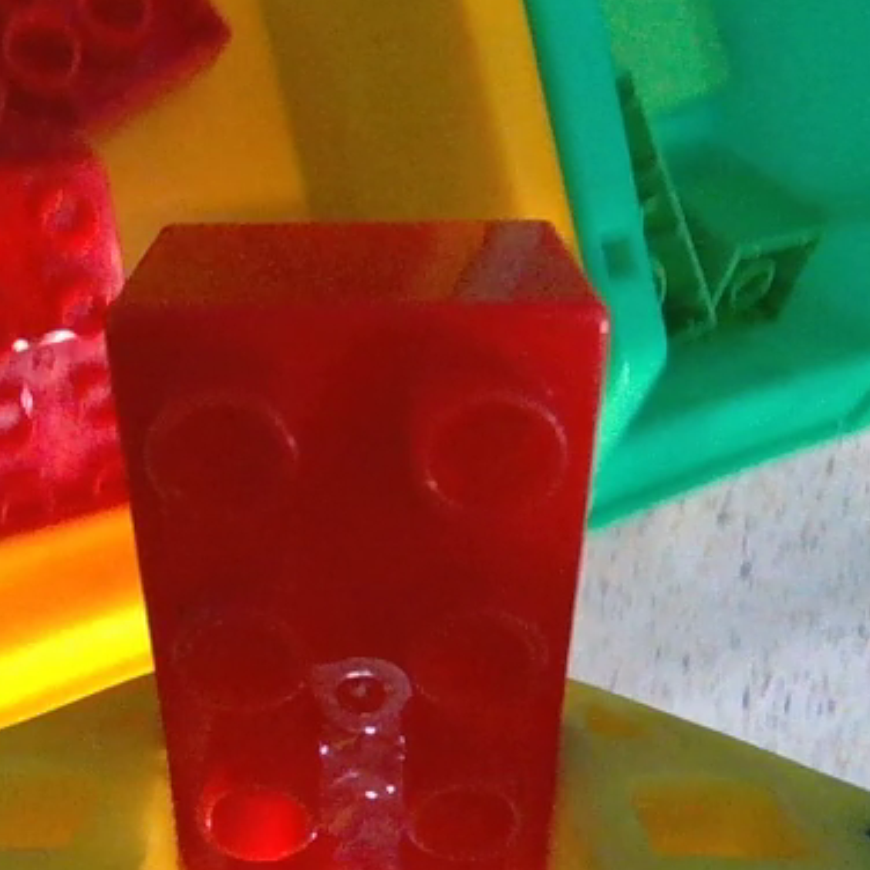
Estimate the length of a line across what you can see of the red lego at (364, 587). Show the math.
Actual size ≈ 3.1 cm
Opposite edges: (146, 587), (574, 587)
Apparent size = 574 - 146 = 428 px
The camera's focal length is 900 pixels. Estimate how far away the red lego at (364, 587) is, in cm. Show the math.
Distance from the camera = focal length · actual size / apparent size = 900 · 3.1 / 428 = 6.5 cm
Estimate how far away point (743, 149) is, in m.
0.236
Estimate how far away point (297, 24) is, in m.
0.182
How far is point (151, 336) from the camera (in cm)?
5.8
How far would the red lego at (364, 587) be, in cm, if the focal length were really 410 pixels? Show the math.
Distance from the camera = focal length · actual size / apparent size = 410 · 3.1 / 428 = 3.0 cm
